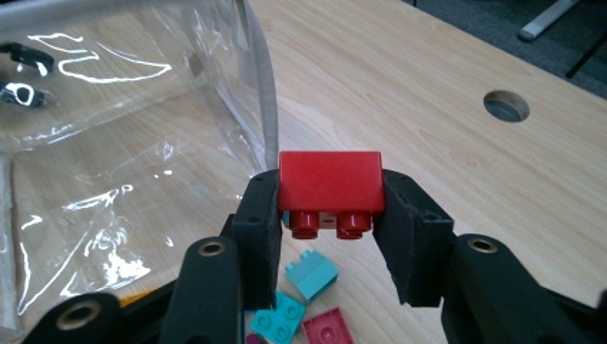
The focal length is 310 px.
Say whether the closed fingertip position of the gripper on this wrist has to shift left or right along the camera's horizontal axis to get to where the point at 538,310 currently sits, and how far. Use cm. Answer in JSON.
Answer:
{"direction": "right", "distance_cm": 3.0}

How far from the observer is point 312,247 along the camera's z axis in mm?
274

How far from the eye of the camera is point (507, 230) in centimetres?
27.7

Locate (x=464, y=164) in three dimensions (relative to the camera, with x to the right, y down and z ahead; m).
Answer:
(0.163, -0.008, 0.313)

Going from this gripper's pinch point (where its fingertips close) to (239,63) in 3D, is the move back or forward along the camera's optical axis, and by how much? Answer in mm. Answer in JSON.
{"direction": "forward", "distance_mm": 59}

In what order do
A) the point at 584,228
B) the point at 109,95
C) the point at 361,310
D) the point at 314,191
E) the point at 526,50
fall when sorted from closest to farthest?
1. the point at 314,191
2. the point at 361,310
3. the point at 584,228
4. the point at 109,95
5. the point at 526,50

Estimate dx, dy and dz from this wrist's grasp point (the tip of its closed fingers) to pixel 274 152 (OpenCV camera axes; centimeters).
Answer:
(-2.8, -1.9, 9.6)

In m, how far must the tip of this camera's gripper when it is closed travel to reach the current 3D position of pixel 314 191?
0.02

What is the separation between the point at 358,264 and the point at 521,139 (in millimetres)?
224

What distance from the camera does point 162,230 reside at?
11.20 inches

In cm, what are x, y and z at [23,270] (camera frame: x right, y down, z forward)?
(-24.2, 8.5, 26.8)

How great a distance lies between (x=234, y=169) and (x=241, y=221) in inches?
9.86

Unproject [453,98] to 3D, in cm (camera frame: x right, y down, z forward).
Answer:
(17.3, -8.5, 35.8)

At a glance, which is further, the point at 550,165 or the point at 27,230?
the point at 550,165

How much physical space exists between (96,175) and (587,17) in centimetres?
202.6

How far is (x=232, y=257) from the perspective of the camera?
0.07m

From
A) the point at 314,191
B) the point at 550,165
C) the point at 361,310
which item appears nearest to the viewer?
the point at 314,191

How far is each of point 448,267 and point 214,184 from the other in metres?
0.27

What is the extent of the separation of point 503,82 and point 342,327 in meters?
0.34

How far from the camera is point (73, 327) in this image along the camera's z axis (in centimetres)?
5.2

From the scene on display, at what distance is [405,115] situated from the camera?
347 millimetres

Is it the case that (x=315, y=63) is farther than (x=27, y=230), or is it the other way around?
(x=315, y=63)

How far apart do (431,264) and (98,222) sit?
31.1 centimetres

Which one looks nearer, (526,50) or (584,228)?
(584,228)

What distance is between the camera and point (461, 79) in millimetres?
374

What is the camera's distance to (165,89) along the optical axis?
37.7 centimetres

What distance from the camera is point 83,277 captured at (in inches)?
10.40
